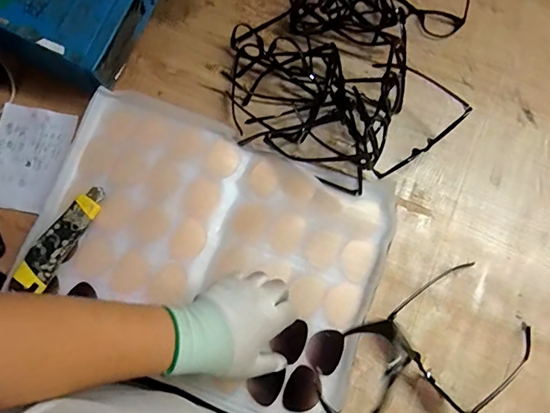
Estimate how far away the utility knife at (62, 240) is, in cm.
53.0
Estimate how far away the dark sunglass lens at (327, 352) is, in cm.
51.4
